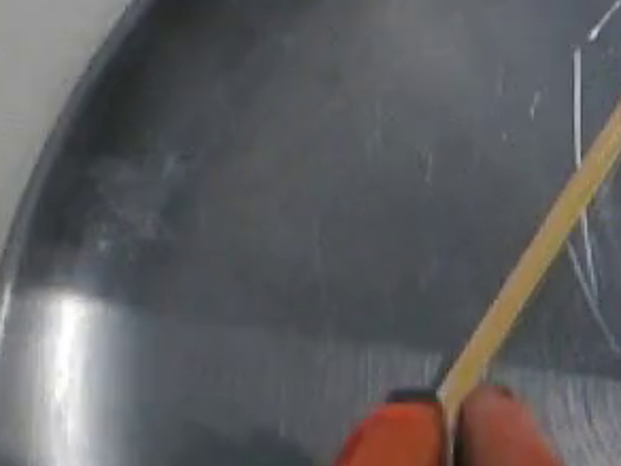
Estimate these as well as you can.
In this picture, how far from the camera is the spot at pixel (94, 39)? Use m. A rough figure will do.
0.23 metres
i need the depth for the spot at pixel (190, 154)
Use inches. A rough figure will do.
8 inches
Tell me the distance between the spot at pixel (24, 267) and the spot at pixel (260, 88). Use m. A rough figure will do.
0.06 metres
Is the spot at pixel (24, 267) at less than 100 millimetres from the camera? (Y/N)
N
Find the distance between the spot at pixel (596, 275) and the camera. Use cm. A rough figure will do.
19 centimetres
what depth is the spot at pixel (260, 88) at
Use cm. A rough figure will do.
21 centimetres
